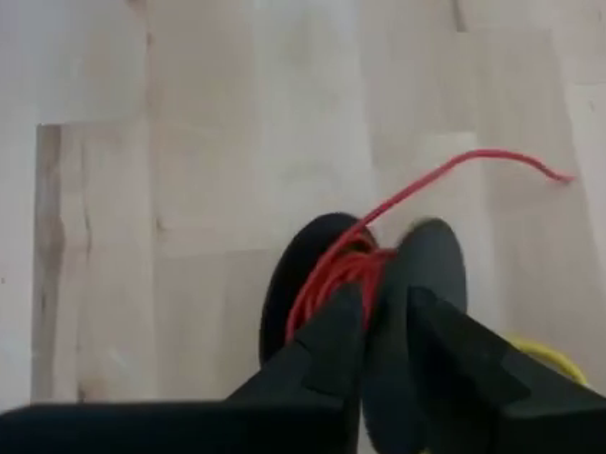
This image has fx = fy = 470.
What is the distance between the camera and the surface at 189,255? Roughly 18.0 centimetres.
what depth is the surface at 75,400 at Roughly 17.1 centimetres.
Say how far the surface at 593,361 is from the surface at 162,155. Roughly 18.6 centimetres.
need distance the surface at 546,251 to the surface at 75,400 Roughly 18.5 centimetres.
What's the distance from my viewpoint to the surface at 162,155? Roughly 18.7 centimetres.
Depth estimate for the surface at 546,251, please. Roughly 17.7 centimetres.
What is the distance between the camera and the surface at 593,361? Roughly 16.9 centimetres.
How far does the surface at 376,118 lie from the point of view of this shot? Roughly 18.8 centimetres.
